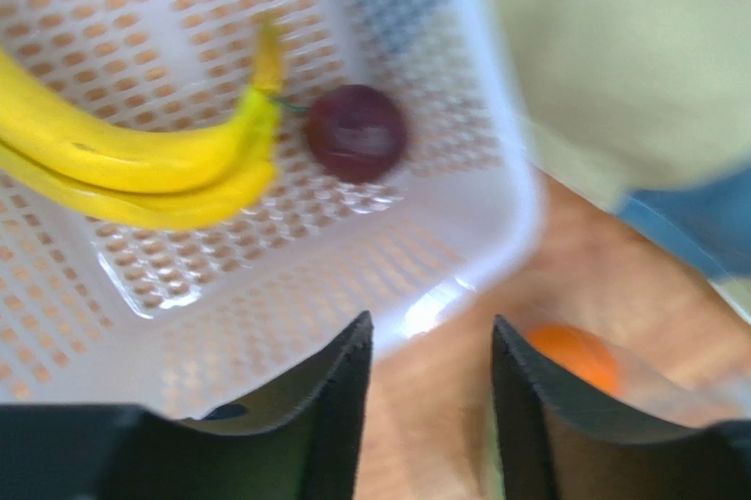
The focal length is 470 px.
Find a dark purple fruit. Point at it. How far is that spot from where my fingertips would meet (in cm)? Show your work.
Where the fingertips would meet: pixel (431, 323), depth ≈ 14.9 cm
Dark purple fruit: pixel (355, 128), depth ≈ 25.7 cm
Forward = object depth − fingertip depth = 25.7 − 14.9 = 10.8 cm
Right of the fingertips ≈ -4.2 cm
Down from the fingertips ≈ -9.3 cm
Total distance = √(forward² + right² + down²) = √(10.8² + (-4.2)² + (-9.3)²) = 14.9 cm
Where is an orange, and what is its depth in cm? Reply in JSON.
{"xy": [569, 346], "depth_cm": 35.8}
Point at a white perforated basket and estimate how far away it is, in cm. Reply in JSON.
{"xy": [121, 314], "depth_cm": 26.5}
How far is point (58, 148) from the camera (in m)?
0.186
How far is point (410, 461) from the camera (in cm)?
37.2
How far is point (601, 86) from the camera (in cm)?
25.6
